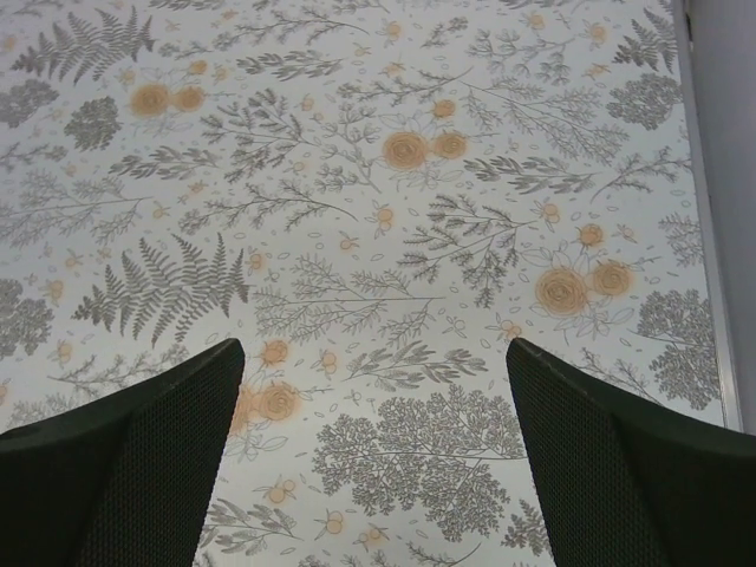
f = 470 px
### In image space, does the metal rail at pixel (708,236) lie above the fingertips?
Yes.

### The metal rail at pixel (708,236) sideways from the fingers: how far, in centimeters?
Right by 26.6 cm.

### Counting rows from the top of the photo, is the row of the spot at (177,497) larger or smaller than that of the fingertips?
Larger.

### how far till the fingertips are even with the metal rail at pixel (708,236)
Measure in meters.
0.189 m.

